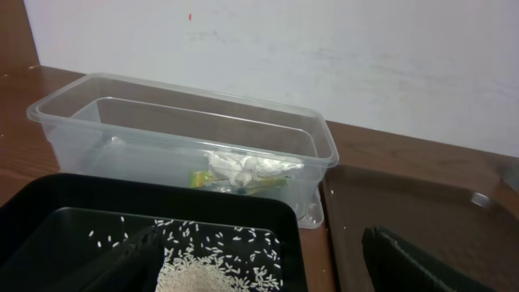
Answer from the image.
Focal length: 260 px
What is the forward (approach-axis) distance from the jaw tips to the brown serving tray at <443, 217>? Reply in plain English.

About 230 mm, forward only.

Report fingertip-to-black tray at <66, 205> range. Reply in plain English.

Estimated at 289 mm.

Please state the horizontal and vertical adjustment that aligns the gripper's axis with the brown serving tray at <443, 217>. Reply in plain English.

The gripper should go 270 mm right and 192 mm down.

